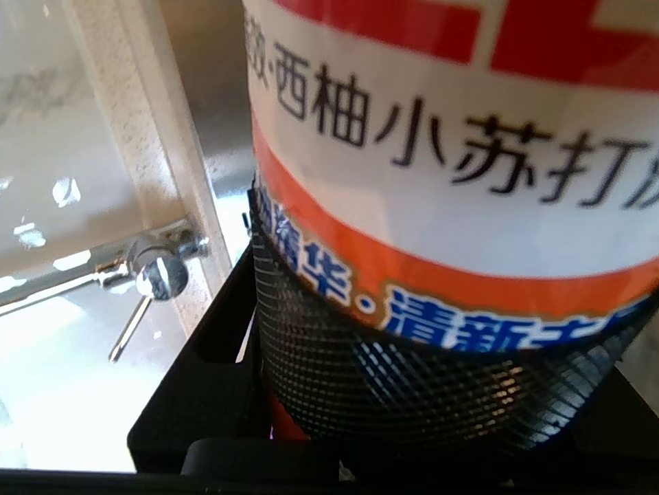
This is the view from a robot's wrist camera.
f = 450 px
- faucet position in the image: (156, 272)
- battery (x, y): No battery in view
